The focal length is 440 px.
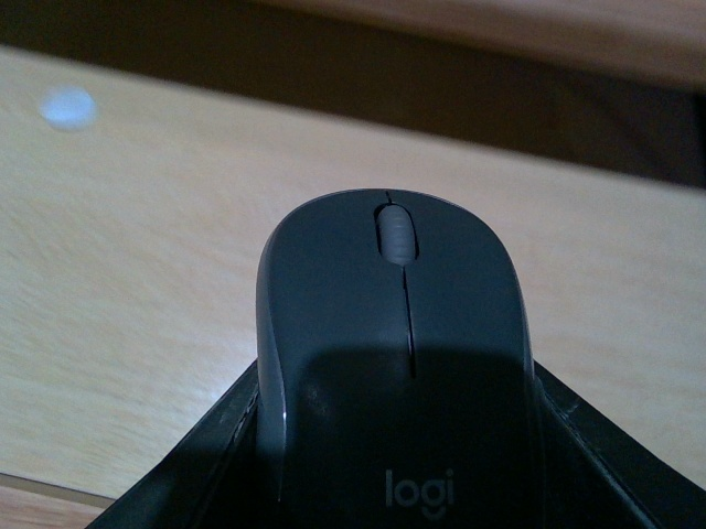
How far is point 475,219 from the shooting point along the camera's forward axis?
0.10 m

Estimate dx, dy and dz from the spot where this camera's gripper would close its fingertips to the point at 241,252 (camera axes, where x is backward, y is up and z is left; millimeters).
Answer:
(-107, 30, 61)

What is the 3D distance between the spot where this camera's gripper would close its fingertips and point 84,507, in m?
0.13

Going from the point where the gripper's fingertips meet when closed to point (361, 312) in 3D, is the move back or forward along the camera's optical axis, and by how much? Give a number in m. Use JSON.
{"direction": "back", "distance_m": 0.021}

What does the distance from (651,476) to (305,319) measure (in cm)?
5.8

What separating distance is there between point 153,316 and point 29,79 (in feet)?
0.54

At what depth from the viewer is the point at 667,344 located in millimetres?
203

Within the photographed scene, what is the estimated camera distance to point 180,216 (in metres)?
0.21

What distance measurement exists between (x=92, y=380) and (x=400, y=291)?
153 millimetres

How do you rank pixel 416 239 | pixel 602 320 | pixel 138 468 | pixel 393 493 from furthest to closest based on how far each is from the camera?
pixel 602 320 → pixel 138 468 → pixel 416 239 → pixel 393 493

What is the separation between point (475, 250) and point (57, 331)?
17.8 centimetres

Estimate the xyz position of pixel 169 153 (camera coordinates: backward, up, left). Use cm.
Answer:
(-22.8, 6.1, 9.6)

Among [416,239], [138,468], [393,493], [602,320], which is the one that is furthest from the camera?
[602,320]

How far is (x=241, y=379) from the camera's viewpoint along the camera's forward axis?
0.278 feet

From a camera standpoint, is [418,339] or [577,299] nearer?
[418,339]

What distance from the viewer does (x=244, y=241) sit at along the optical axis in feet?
0.69

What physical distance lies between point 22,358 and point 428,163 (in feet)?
0.68

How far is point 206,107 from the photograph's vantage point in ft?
0.79

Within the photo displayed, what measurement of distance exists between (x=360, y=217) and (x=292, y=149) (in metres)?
0.15

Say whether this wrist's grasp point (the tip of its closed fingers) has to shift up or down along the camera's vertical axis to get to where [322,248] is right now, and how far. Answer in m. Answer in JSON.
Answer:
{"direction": "up", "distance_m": 0.027}

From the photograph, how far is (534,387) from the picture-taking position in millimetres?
83

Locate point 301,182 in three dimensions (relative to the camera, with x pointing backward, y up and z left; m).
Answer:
(-0.227, 0.045, 0.027)

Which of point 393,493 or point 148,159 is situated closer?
point 393,493

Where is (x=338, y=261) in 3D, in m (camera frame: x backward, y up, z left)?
(-0.086, 0.002, 0.003)

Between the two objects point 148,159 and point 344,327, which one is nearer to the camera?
point 344,327

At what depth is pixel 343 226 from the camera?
9.2 cm

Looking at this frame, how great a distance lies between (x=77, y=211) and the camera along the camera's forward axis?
0.21 m
